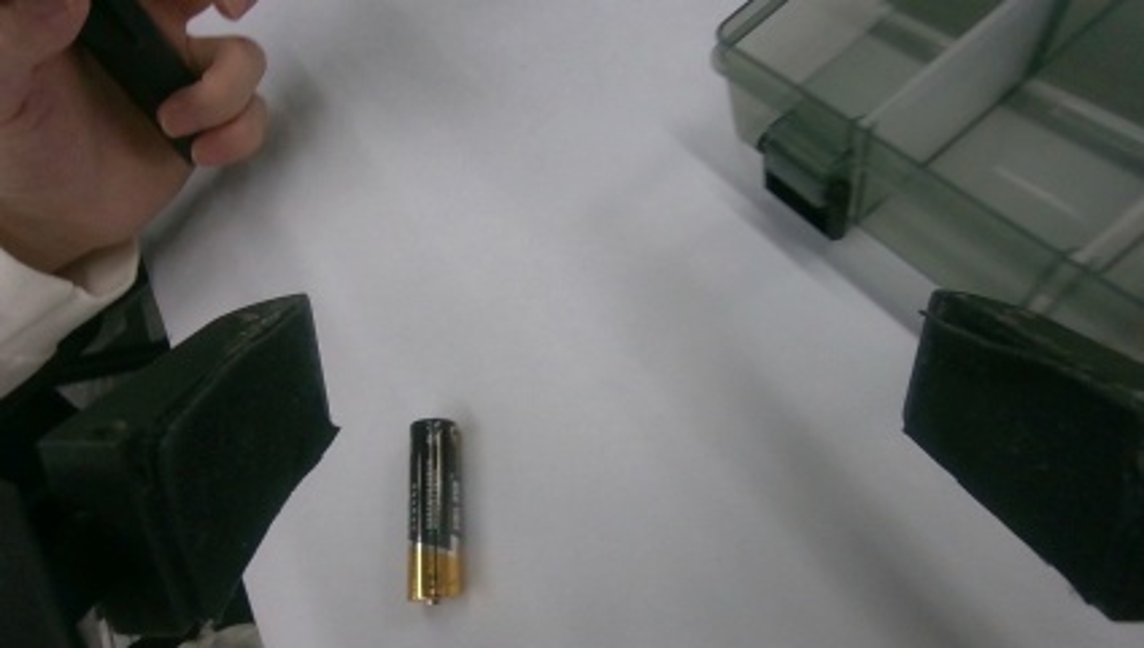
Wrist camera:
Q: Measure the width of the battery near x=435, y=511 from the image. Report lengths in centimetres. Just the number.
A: 1.4
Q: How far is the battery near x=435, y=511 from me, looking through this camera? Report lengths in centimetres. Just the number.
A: 16.2
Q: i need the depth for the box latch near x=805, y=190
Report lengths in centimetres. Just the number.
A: 14.7
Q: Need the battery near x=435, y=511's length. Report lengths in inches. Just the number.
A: 1.9
